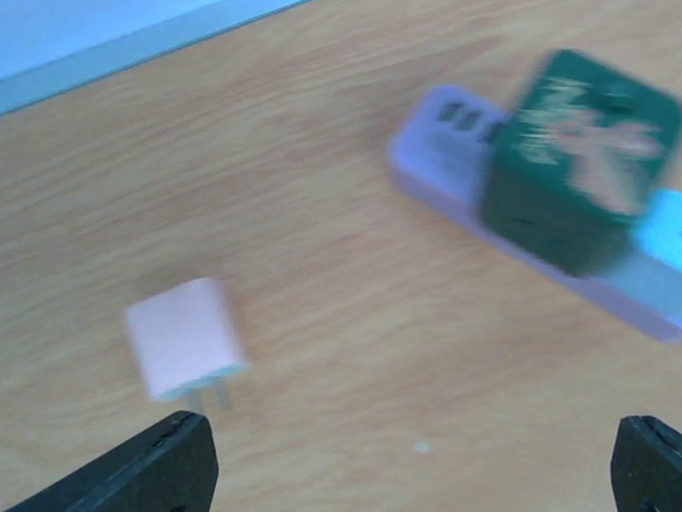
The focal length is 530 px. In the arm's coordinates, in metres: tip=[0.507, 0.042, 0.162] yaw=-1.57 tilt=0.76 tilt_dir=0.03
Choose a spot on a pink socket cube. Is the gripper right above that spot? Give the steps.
Pink socket cube: at (188, 346)
Where the gripper would land: (426, 430)
Error right in the image ≈ -0.102 m
Error up in the image ≈ 0.033 m
Image right, in the arm's axes = (cos(yaw), sin(yaw)) = (cos(-1.57), sin(-1.57)) = (0.001, -1.000)
Image up, in the arm's axes = (-sin(yaw), cos(yaw)) = (1.000, 0.001)
Move = error right * image right + error up * image up = -0.102 * (0.001, -1.000) + 0.033 * (1.000, 0.001) = (0.033, 0.102) m
New position = tip + move = (0.507, 0.042) + (0.033, 0.102) = (0.540, 0.144) m
Length of the move = sqrt(0.033^2 + 0.102^2) = 0.107 m
Lined up (within 0.02 m)? 0.107 >= 0.02, so no
